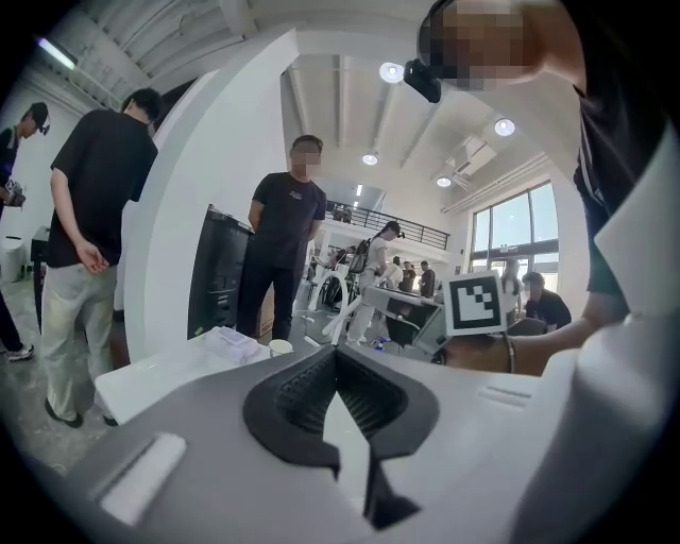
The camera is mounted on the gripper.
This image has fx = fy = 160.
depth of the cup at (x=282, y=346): 45.2 cm
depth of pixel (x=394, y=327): 20.1 cm
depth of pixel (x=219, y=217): 88.4 cm
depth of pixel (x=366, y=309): 163.9 cm
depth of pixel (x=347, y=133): 500.1 cm
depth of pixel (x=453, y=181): 471.6 cm
